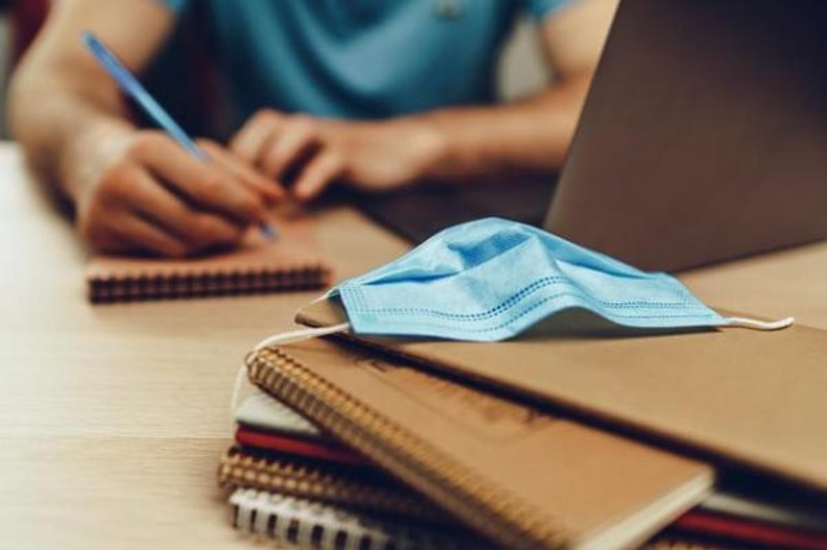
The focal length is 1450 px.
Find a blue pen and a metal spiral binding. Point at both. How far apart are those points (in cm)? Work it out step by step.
Blue pen: pixel (150, 105), depth ≈ 85.2 cm
Metal spiral binding: pixel (204, 283), depth ≈ 76.3 cm
Gap in the image plane ≈ 11.3 cm
Depth gap = 85.2 − 76.3 = 8.9 cm
Total distance = √(gap in the image plane² + depth gap²) = √(11.3² + 8.9²) = 14.4 cm
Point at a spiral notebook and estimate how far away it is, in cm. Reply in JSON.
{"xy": [214, 270], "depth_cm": 76.3}
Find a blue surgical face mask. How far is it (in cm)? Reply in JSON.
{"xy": [512, 288], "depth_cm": 58.7}
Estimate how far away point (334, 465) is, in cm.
53.9
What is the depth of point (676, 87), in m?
0.698
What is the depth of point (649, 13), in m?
0.672
